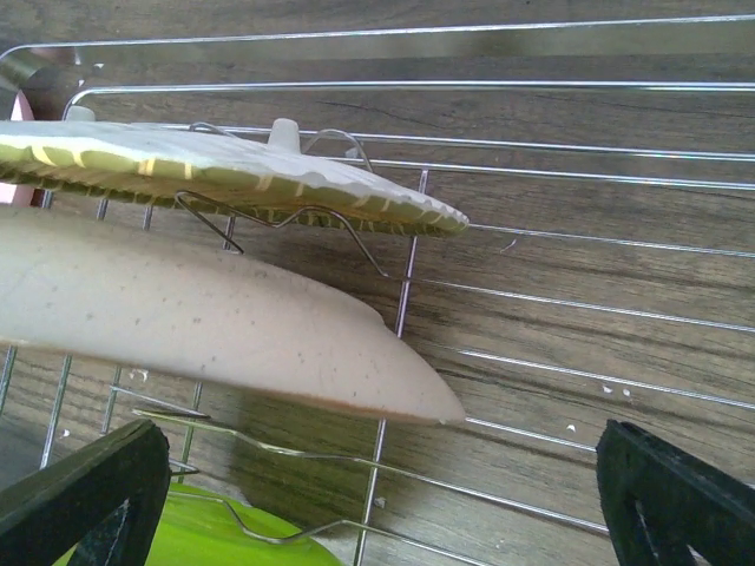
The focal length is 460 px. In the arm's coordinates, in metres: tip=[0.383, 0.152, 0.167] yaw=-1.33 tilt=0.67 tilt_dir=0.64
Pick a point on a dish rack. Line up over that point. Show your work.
Dish rack: pixel (591, 301)
Spot straight below the gripper: (466, 398)
Offset right in the image: about 0.062 m
Offset up in the image: about 0.048 m
Image right, in the arm's axes = (cos(yaw), sin(yaw)) = (cos(-1.33), sin(-1.33)) = (0.238, -0.971)
Image up, in the arm's axes = (-sin(yaw), cos(yaw)) = (0.971, 0.238)
Move = offset right * image right + offset up * image up = 0.062 * (0.238, -0.971) + 0.048 * (0.971, 0.238) = (0.061, -0.049) m
Goal = tip + move = (0.383, 0.152) + (0.061, -0.049) = (0.444, 0.103) m
Length of the move = sqrt(0.061^2 + (-0.049)^2) = 0.078 m
Already lined up (within 0.02 m)? 0.078 >= 0.02, so no
